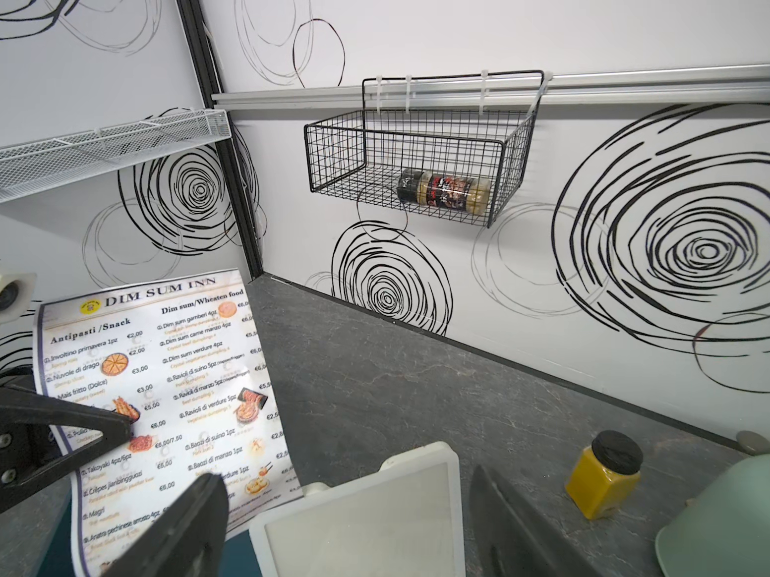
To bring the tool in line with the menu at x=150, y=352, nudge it left.
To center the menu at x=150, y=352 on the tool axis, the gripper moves 14 cm to the left and 5 cm down.
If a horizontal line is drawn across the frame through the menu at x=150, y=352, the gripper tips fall below it.
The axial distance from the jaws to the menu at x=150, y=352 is 13 cm.
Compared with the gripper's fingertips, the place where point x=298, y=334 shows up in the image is higher.
